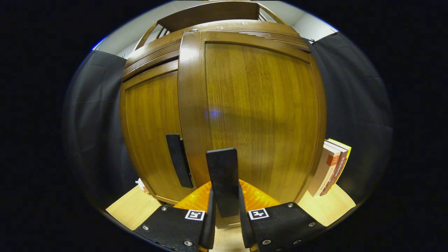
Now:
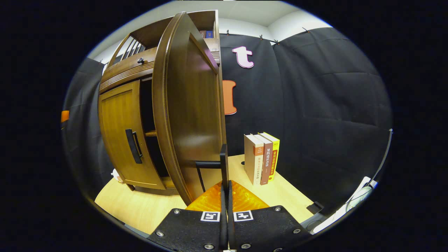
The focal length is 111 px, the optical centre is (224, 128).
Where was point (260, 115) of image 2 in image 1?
hidden
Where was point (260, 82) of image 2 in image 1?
hidden
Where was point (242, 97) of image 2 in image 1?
hidden
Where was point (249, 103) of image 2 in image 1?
hidden
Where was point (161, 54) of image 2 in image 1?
moved
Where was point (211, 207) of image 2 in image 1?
on the gripper
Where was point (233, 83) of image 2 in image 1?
hidden
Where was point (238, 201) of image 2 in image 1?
on the gripper
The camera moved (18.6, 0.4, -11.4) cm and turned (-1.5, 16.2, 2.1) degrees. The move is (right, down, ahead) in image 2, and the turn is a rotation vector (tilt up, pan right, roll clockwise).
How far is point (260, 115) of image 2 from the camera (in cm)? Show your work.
Same point in image 1: hidden, so can't triangulate
Estimated depth ≈ 94.7 cm
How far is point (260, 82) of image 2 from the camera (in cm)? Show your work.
Same point in image 1: hidden, so can't triangulate
Estimated depth ≈ 89.6 cm
